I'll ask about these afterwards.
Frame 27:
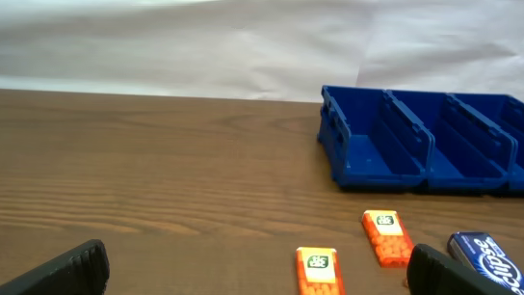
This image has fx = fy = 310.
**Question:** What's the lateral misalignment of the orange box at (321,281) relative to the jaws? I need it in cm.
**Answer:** 5.3 to the right

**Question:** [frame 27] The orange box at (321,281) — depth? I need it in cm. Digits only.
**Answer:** 27.2

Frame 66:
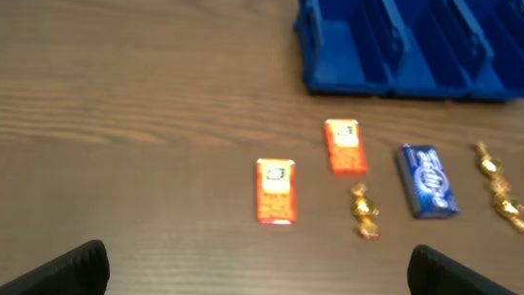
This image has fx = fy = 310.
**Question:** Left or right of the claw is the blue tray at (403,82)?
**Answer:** right

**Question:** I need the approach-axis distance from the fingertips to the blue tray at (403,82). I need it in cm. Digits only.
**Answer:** 31.3

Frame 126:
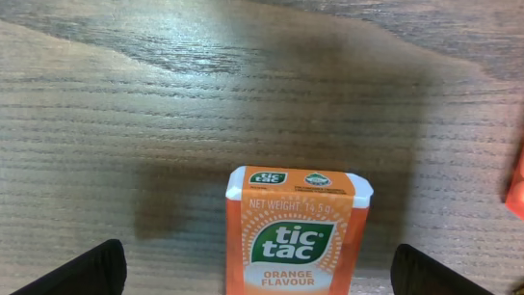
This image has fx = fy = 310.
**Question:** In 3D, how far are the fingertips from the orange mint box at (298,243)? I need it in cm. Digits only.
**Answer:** 1.7

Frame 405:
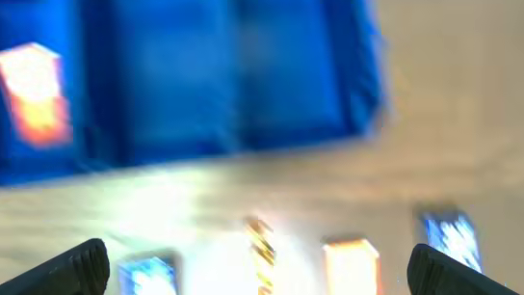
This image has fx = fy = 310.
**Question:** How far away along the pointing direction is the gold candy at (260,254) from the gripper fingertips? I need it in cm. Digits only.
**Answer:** 12.8

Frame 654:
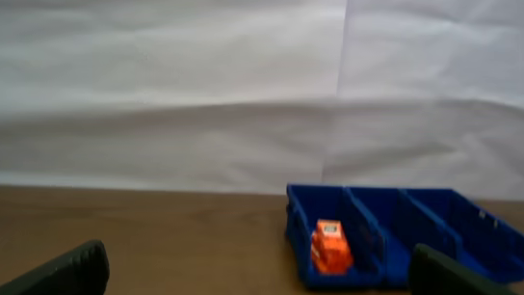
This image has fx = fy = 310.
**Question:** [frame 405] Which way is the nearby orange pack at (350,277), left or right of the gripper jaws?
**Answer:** right

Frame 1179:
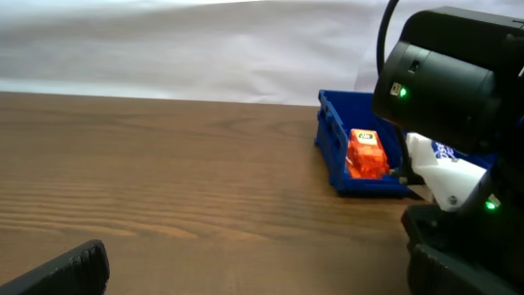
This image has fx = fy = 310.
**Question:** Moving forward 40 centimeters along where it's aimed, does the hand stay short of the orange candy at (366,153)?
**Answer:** No

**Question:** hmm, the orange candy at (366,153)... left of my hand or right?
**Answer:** right

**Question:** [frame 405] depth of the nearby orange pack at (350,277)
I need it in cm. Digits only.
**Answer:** 26.8

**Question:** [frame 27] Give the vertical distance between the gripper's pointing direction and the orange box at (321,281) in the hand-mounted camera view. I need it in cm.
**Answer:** 15.2 down

